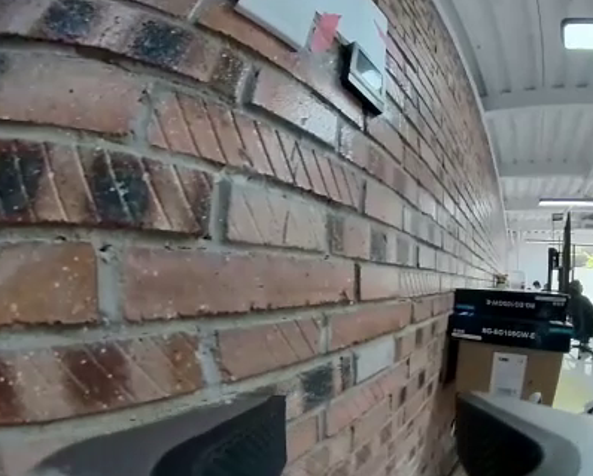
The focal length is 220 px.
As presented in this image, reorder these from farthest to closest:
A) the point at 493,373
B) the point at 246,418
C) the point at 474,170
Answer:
the point at 474,170 → the point at 493,373 → the point at 246,418

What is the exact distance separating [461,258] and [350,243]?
630mm

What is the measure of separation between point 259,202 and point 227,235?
4.2 centimetres

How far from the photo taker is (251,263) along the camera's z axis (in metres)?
0.198

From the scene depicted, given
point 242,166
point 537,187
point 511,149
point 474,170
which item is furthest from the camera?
point 537,187

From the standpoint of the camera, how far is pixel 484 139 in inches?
52.26

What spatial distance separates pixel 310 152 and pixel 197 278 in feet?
0.547

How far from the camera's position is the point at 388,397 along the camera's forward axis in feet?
1.029

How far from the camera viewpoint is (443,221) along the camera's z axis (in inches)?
20.65

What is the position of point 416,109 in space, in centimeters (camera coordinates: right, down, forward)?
(24.8, -30.5, 44.4)

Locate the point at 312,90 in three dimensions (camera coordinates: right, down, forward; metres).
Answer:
(0.009, -0.172, 0.253)

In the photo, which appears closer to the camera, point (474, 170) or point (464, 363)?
point (464, 363)

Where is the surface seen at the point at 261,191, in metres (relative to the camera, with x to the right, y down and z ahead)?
(-0.031, -0.041, 0.210)

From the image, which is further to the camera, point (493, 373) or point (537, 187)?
point (537, 187)

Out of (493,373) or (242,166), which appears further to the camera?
(493,373)

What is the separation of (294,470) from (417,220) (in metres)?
0.464

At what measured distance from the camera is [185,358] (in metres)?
0.156

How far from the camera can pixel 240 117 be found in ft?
0.657

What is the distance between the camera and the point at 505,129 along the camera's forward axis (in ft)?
5.664

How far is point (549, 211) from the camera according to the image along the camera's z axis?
2.577 m

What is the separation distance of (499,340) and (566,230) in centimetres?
137.7

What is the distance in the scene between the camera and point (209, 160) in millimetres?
184

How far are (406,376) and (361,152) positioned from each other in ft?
1.383
